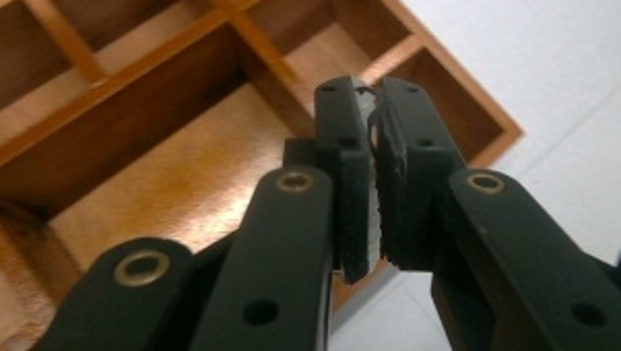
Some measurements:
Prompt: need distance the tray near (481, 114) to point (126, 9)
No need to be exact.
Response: approximately 7 in

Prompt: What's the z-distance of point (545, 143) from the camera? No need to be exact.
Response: approximately 10 in

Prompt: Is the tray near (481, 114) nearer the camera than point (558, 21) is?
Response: yes

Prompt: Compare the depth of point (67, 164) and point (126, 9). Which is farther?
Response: point (126, 9)

